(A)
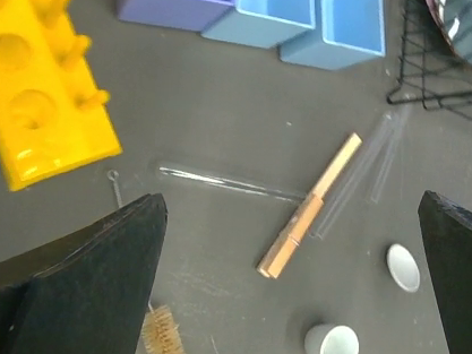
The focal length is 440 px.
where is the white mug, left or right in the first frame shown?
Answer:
right
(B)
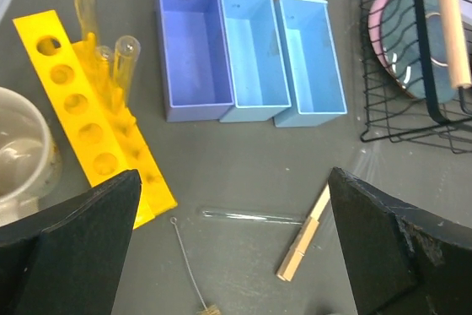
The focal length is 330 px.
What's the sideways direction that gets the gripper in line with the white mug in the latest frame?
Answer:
left
